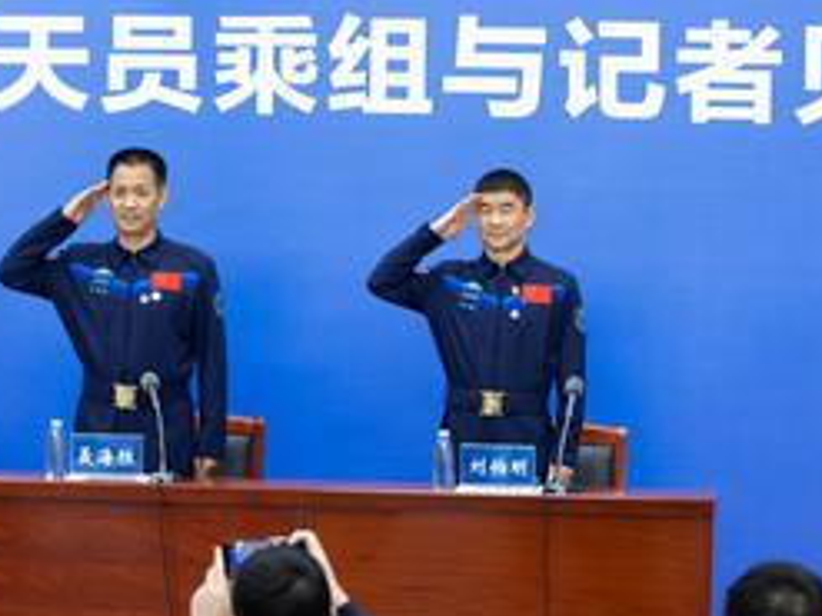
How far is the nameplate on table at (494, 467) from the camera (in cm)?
472.3
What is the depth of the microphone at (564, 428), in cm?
480.5
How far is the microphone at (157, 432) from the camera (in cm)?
497.3
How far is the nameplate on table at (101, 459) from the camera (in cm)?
484.4
